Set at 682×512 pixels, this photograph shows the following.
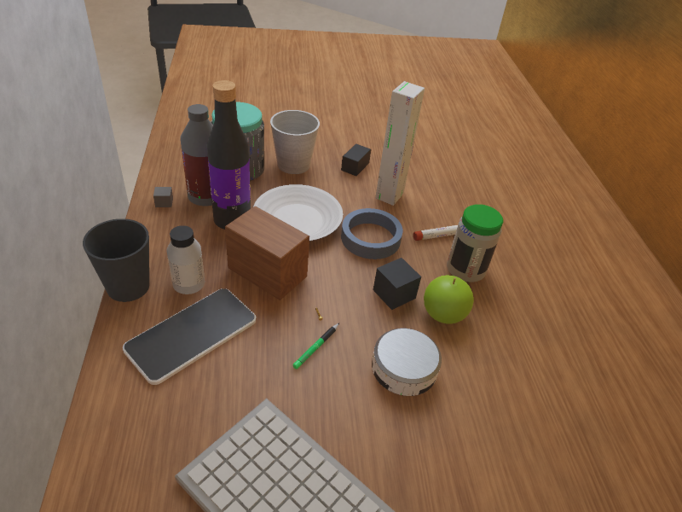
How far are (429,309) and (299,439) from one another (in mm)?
253

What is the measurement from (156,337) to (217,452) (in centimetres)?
18.6

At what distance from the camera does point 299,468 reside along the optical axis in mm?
591

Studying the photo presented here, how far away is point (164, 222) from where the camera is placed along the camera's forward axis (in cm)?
88.5

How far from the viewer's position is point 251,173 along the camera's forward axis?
0.967m

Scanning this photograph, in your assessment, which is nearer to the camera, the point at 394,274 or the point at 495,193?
the point at 394,274

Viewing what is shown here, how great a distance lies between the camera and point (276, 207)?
0.926 m

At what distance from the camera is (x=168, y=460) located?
60.3 cm

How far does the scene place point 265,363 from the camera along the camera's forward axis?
70.6 cm

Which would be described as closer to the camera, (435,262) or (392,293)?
(392,293)

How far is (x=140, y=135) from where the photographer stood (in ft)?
8.326

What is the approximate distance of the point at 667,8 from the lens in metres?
0.898

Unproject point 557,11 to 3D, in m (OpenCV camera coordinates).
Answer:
(0.482, -0.545, 1.243)

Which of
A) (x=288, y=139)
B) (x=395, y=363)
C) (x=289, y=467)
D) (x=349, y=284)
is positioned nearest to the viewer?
(x=289, y=467)

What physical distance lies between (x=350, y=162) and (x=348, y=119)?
202 millimetres

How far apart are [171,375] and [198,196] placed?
1.105 ft

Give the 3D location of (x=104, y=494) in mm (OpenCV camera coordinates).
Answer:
(-243, 244, 571)
